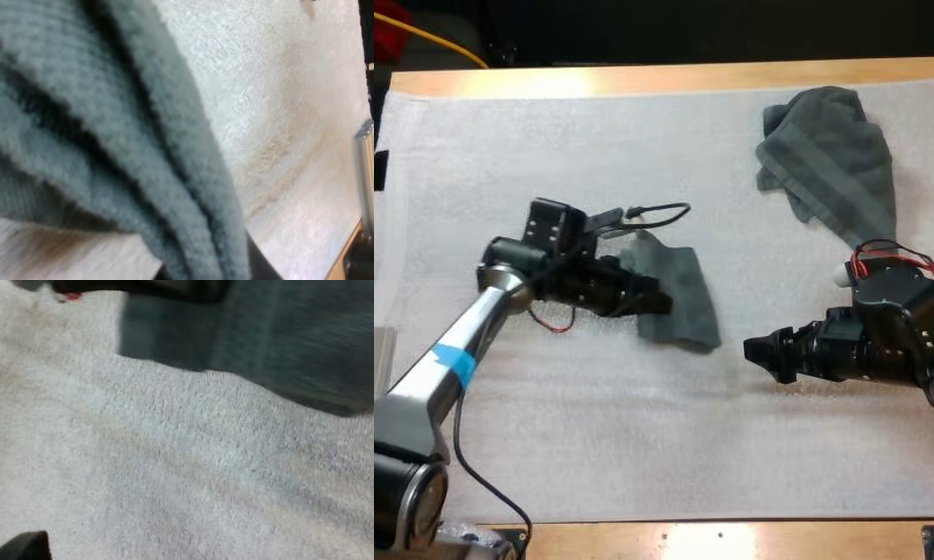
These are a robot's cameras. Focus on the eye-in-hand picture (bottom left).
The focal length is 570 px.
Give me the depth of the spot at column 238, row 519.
roughly 0.377 metres
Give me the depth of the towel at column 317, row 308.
roughly 0.323 metres
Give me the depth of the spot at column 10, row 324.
roughly 0.556 metres
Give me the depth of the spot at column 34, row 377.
roughly 0.522 metres
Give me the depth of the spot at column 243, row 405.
roughly 0.387 metres
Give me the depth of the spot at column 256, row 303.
roughly 0.342 metres
